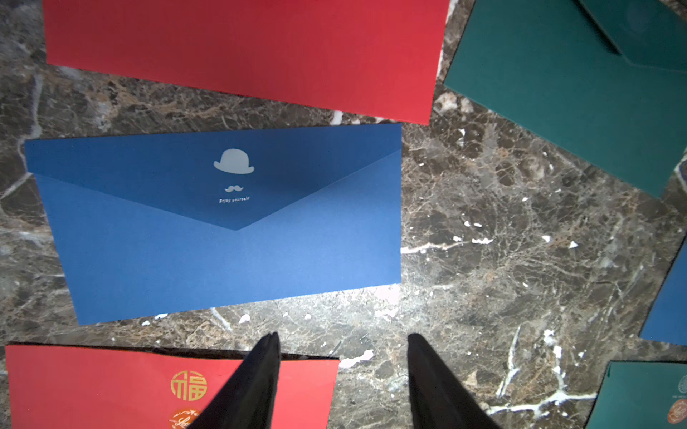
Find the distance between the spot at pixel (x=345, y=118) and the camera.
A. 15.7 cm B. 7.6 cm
A. 15.7 cm
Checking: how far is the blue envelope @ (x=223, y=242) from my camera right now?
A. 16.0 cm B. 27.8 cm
A. 16.0 cm
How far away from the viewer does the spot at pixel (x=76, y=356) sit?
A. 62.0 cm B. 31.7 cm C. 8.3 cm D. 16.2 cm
D. 16.2 cm
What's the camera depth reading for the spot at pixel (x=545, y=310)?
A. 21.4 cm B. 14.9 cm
A. 21.4 cm
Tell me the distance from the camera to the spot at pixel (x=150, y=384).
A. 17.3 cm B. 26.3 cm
A. 17.3 cm
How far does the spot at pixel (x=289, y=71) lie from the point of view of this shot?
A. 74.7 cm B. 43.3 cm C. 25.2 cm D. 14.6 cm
D. 14.6 cm
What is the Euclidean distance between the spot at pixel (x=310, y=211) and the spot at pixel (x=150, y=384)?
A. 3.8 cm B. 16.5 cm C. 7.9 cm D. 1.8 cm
B. 16.5 cm
